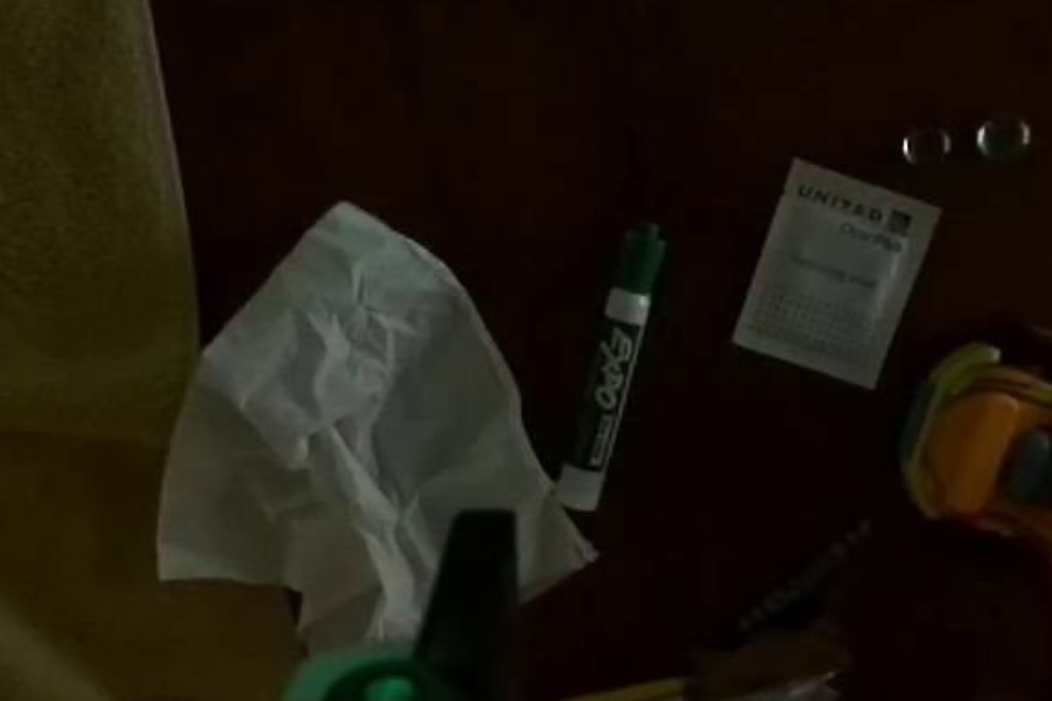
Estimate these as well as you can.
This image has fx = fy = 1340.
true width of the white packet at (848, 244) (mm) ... 63
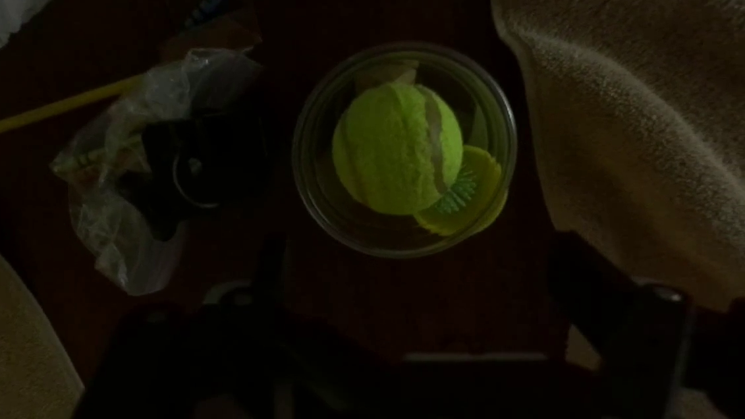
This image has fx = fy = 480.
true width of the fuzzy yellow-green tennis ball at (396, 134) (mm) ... 48
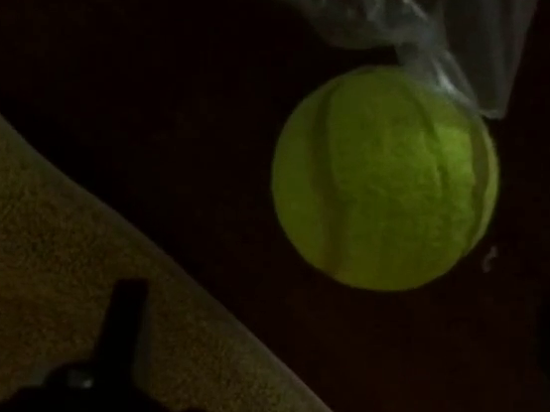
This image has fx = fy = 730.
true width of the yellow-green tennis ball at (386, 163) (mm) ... 60
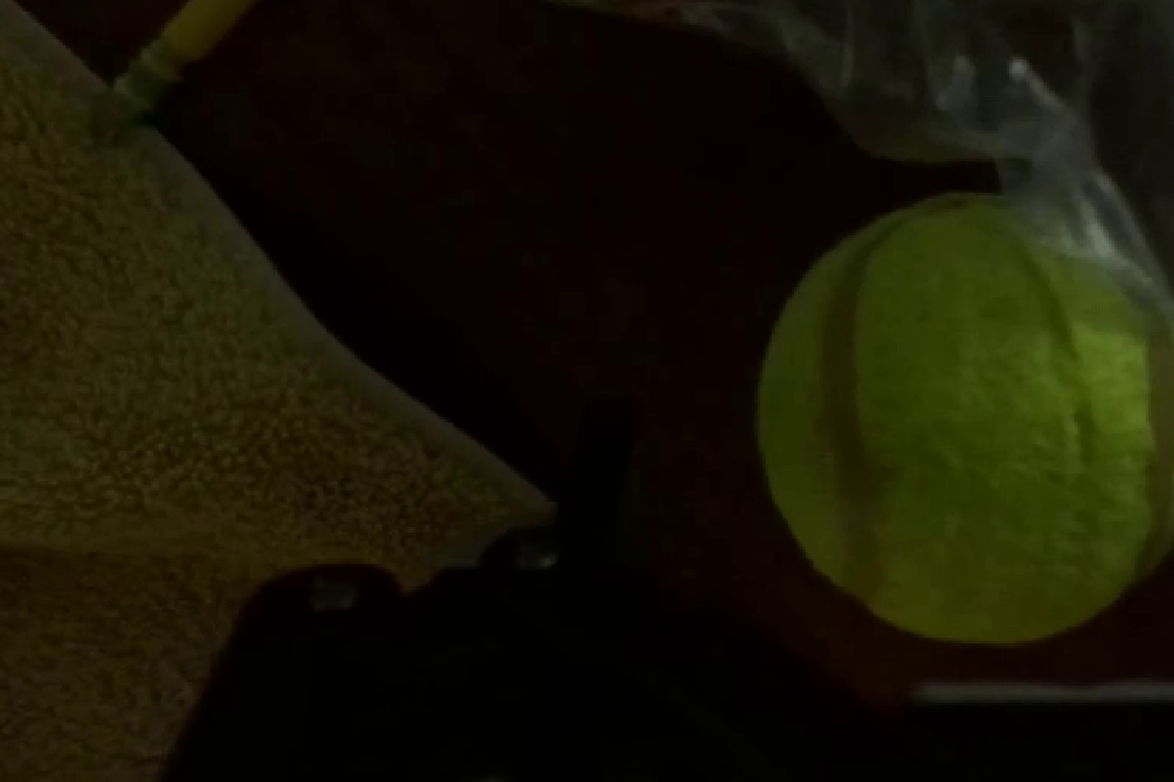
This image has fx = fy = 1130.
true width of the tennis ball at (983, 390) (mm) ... 59
